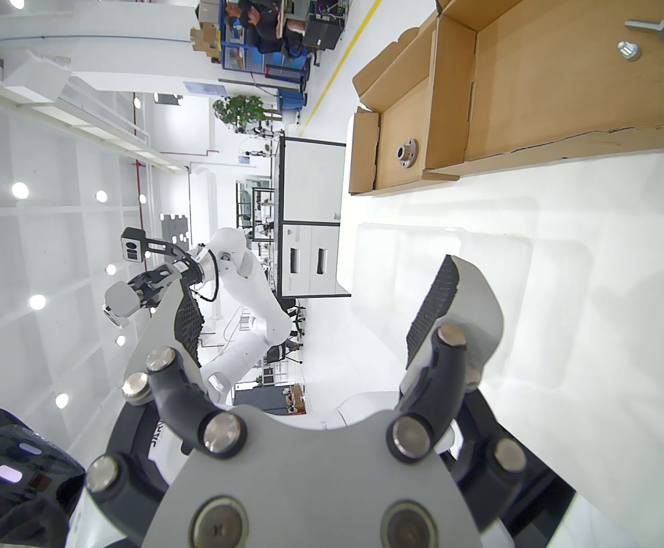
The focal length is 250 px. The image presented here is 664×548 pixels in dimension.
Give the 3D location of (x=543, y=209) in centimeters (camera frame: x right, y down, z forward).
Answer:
(24.9, -6.2, 25.6)

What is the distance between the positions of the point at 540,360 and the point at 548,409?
0.05m

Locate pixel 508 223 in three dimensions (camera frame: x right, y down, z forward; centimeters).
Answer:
(23.8, -5.3, 29.6)

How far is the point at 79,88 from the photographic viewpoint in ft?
11.74

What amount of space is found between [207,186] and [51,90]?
320.9cm

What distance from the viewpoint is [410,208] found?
0.51 m

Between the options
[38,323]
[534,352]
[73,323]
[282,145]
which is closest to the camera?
[534,352]

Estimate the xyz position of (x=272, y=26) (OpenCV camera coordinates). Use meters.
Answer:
(-0.614, -3.308, 3.241)

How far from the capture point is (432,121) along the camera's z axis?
34.4 centimetres

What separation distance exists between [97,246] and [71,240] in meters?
0.53

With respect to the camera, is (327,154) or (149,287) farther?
(327,154)

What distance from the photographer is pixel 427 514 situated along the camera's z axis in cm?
4.3

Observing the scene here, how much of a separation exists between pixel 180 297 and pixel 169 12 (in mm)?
5286

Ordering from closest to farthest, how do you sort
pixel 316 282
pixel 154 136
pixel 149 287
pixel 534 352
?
pixel 534 352, pixel 149 287, pixel 316 282, pixel 154 136

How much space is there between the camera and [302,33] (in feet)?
10.99

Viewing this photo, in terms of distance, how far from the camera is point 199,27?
3317mm

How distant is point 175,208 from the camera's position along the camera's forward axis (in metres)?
5.87

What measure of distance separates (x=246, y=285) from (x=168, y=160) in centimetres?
618.0

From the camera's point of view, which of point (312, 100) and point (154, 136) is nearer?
point (312, 100)

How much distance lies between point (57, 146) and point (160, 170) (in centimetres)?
226.2

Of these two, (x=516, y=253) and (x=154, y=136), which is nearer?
(x=516, y=253)

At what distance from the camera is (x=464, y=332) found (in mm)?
76

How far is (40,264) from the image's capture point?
10.932 feet
